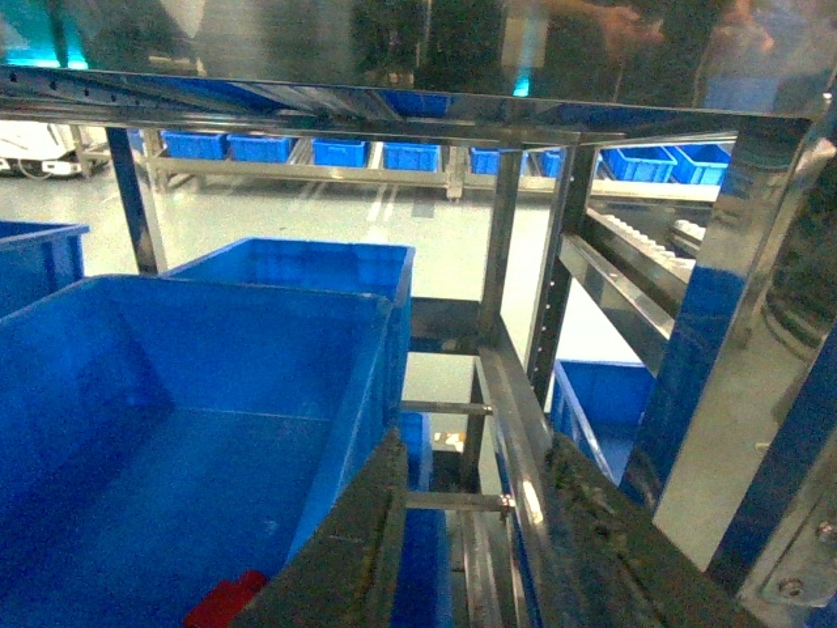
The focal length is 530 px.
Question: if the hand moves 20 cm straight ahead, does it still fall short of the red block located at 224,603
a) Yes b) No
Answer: b) No

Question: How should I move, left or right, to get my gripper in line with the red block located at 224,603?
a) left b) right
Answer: a) left

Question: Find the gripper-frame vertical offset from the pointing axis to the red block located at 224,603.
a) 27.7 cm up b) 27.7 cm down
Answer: b) 27.7 cm down

